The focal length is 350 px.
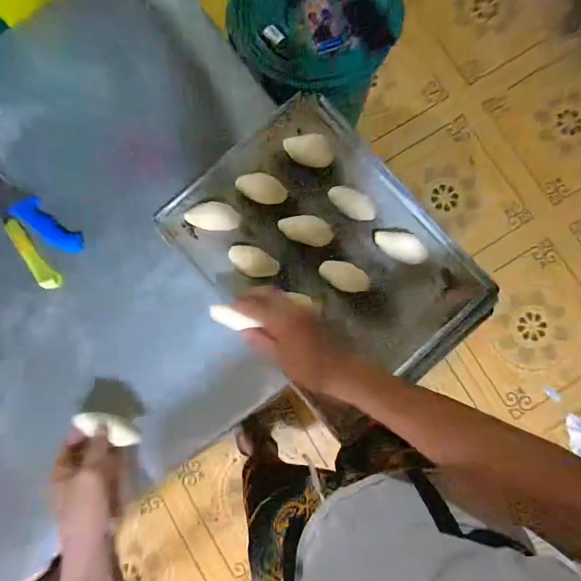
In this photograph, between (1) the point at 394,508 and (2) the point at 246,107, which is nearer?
(1) the point at 394,508

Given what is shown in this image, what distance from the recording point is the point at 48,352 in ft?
1.951

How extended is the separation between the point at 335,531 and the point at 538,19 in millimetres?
1820

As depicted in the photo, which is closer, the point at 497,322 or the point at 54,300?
the point at 54,300

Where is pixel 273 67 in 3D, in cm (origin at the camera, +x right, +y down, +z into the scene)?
(-4.5, -60.3, 95.4)

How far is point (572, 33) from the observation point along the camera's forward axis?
1.303m

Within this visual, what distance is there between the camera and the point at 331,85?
0.986 meters

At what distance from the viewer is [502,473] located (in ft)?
1.258

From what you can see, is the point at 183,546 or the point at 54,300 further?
the point at 183,546

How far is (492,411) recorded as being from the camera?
132.4 cm

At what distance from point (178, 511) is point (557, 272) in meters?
1.675

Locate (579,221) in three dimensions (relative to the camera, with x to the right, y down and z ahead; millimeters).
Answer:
(1082, -258, 1320)

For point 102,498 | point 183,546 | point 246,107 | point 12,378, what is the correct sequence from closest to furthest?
point 102,498, point 12,378, point 246,107, point 183,546

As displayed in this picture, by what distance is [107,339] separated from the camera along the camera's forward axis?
0.661 meters

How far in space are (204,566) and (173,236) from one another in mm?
1319

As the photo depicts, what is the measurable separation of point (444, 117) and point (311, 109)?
1085 mm

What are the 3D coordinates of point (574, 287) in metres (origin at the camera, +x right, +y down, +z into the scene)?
(1.074, -0.013, 1.333)

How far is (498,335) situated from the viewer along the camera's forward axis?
1.343 metres

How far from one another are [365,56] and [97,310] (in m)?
0.905

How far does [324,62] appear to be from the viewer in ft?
3.125

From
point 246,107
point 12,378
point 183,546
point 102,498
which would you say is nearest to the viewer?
point 102,498

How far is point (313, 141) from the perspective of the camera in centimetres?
56.2

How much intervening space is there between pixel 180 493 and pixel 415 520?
114.6 centimetres
